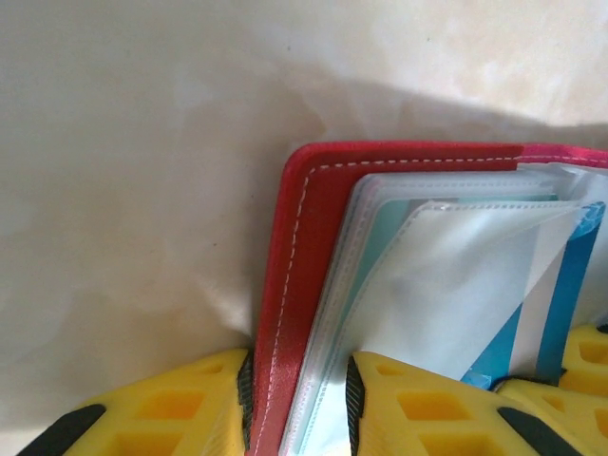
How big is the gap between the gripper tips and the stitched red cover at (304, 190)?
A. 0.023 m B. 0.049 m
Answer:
B
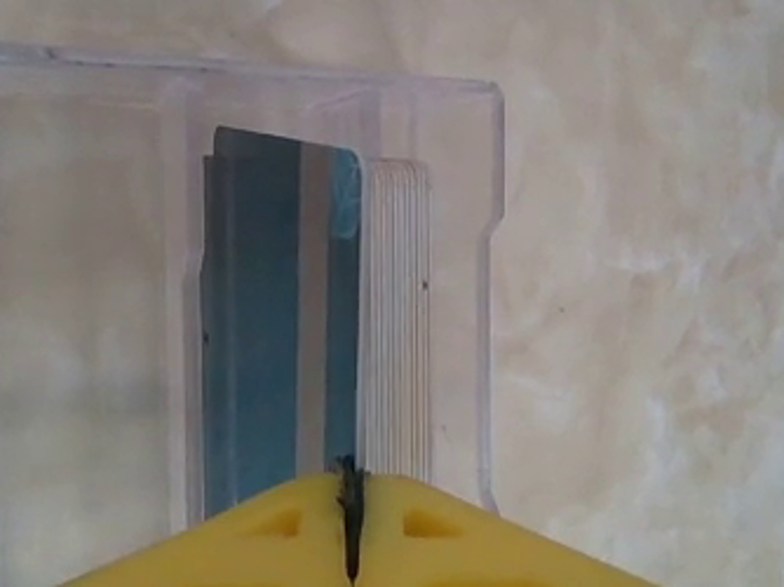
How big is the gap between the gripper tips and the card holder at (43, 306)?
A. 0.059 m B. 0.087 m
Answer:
B
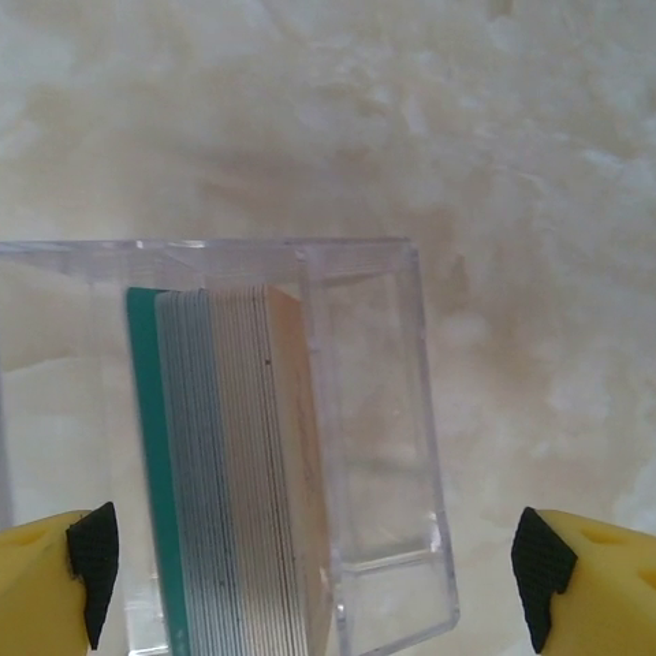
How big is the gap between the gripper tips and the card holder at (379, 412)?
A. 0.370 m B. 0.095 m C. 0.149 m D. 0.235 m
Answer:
B
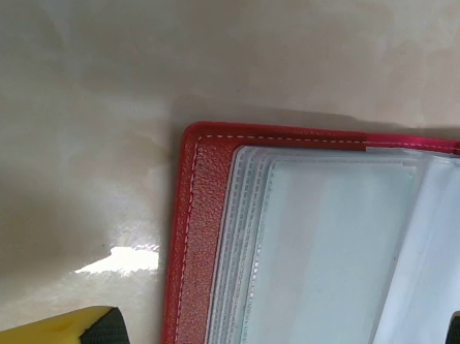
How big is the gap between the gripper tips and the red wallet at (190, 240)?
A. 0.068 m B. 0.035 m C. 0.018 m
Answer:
B
